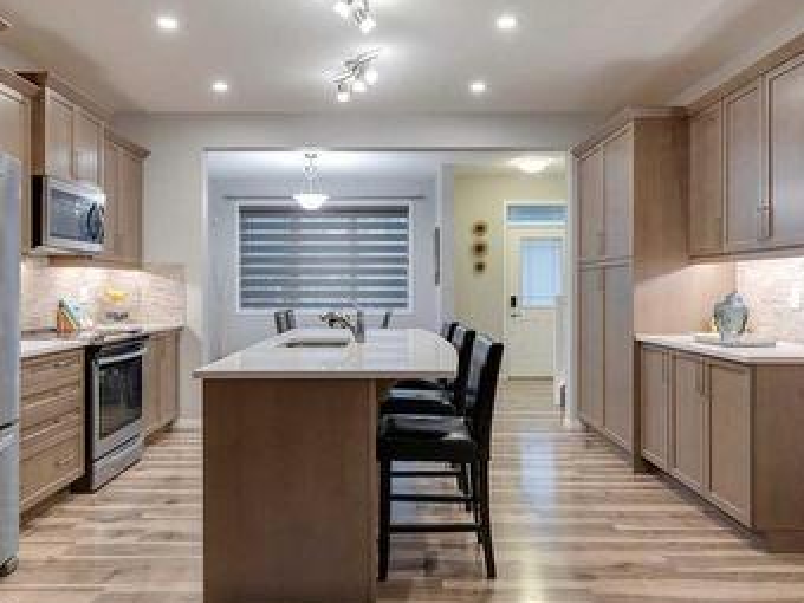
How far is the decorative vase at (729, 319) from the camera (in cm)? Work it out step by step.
Endpoints: (731, 292), (731, 340)
Real size: about 25.4 cm
Apparent size = 340 - 292 = 48 px
Focal length: about 760 px
Distance = focal length * real size / apparent size = 760 * 25.4 / 48 = 402.2 cm
